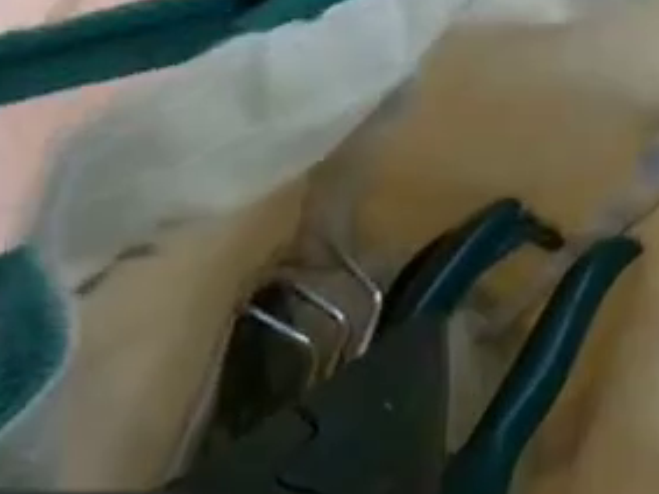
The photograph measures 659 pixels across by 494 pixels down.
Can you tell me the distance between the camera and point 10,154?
0.831 feet

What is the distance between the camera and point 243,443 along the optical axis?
71 mm

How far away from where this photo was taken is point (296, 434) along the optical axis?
0.071 metres

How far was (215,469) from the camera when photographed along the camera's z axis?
6.7 cm

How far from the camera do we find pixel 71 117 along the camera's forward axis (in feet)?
0.863

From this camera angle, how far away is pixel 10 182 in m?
0.248

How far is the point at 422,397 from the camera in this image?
0.279ft
